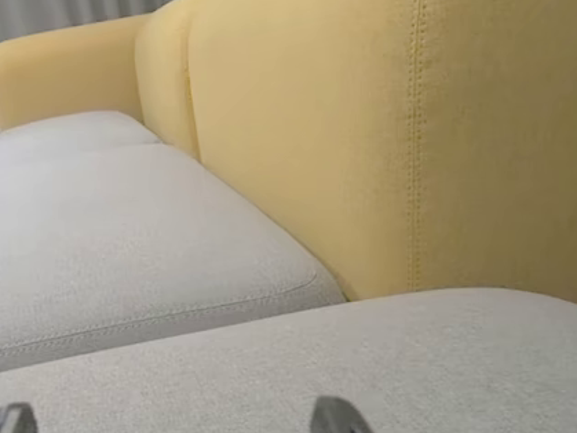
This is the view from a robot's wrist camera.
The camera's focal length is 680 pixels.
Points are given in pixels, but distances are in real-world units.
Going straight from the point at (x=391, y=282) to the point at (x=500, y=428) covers 361 millimetres.
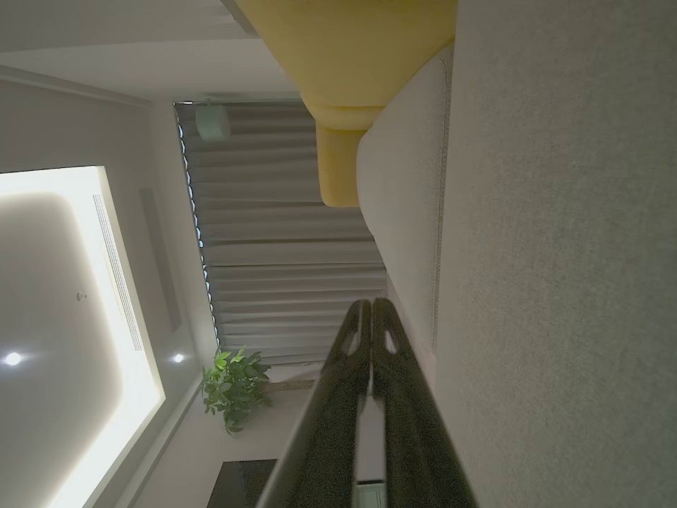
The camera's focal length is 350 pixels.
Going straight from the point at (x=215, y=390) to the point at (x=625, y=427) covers 3657 millimetres.
